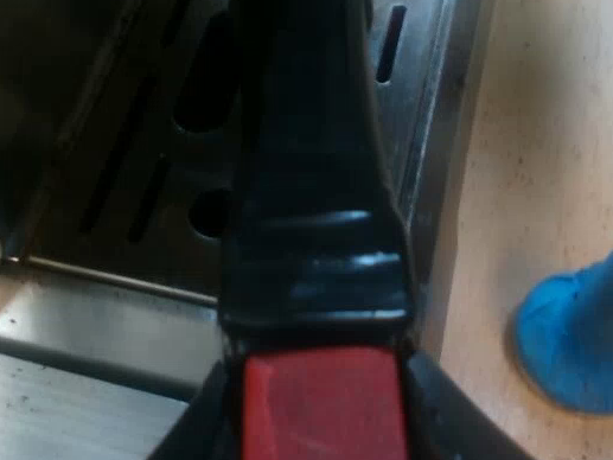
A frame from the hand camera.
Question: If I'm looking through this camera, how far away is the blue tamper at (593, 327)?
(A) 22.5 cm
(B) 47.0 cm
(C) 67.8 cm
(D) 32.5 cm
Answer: A

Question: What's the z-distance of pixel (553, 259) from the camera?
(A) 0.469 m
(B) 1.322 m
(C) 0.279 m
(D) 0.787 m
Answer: C

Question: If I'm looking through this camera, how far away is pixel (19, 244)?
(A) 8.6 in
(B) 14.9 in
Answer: A

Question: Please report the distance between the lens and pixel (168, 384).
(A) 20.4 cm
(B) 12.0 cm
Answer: A

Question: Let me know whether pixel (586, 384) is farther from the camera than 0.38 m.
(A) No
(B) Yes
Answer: A

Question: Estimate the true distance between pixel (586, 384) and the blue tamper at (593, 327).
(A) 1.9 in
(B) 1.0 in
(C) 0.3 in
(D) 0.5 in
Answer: B

